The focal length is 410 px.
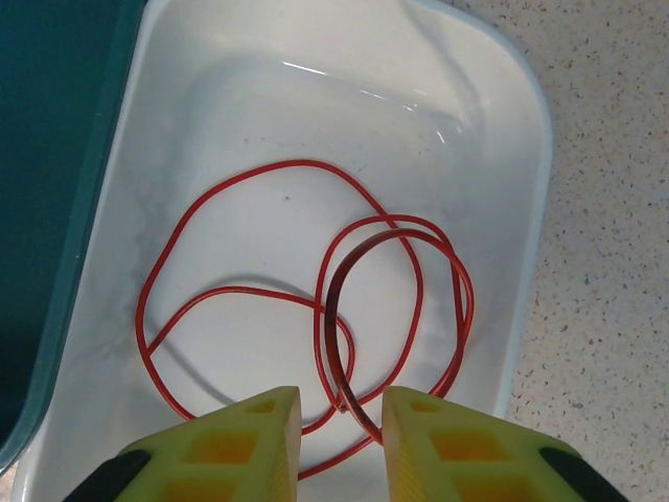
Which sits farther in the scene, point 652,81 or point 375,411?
point 652,81

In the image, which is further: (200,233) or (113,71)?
(200,233)

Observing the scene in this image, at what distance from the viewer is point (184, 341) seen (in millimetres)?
194

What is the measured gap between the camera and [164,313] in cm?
19.2

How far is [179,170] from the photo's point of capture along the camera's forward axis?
19.0 centimetres

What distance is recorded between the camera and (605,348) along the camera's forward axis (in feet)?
0.81

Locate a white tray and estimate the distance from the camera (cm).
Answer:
[261, 99], 20.2 cm

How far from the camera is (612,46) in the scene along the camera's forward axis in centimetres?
25.3

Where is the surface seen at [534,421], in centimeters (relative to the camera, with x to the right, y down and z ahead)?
(11.5, 9.7, 23.5)

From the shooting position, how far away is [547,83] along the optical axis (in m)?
0.24

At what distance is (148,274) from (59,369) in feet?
0.22

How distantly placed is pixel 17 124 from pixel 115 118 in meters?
0.09

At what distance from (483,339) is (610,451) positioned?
150 millimetres

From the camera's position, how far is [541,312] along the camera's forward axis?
23.8 cm

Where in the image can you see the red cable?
(298, 163)

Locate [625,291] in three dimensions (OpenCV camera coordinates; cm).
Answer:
(17.9, 2.2, 25.0)

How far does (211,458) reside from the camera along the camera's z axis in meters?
0.07

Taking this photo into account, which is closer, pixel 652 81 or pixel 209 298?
pixel 209 298

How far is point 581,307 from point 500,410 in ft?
0.40
